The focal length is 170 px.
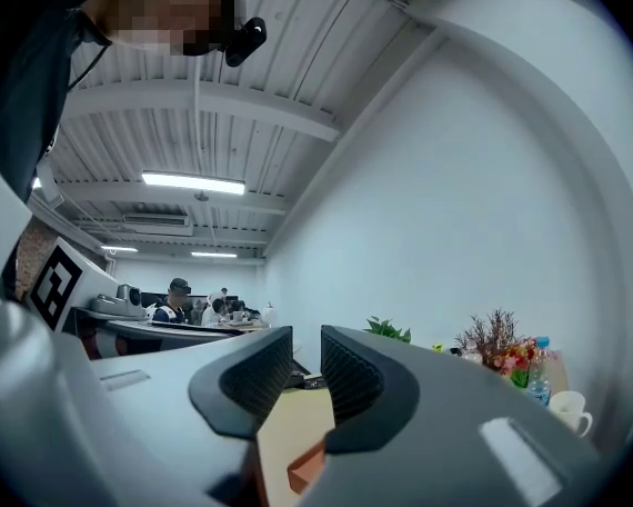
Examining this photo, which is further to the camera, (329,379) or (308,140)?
(308,140)

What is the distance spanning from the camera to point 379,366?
2.37 inches

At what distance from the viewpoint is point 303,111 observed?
1.361m

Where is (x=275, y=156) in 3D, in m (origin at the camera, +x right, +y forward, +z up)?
(-0.555, 2.067, 1.342)

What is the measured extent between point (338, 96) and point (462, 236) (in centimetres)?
175.3

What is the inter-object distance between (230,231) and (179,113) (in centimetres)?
304.5

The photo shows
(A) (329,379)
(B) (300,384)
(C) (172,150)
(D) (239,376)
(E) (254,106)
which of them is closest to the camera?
(D) (239,376)

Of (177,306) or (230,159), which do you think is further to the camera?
(230,159)

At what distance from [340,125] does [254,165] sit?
134.7cm

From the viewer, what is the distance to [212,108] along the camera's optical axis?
42.39 inches

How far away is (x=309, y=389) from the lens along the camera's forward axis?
2.078ft

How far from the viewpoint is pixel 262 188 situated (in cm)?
270.2

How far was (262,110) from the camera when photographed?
3.994ft

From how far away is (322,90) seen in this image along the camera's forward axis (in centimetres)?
126.8

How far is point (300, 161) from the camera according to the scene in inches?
87.41

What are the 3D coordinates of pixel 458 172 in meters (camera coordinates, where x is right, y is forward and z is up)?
(0.773, 0.700, 0.427)

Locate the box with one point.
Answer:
(307,467)

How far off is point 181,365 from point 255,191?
10.257 ft
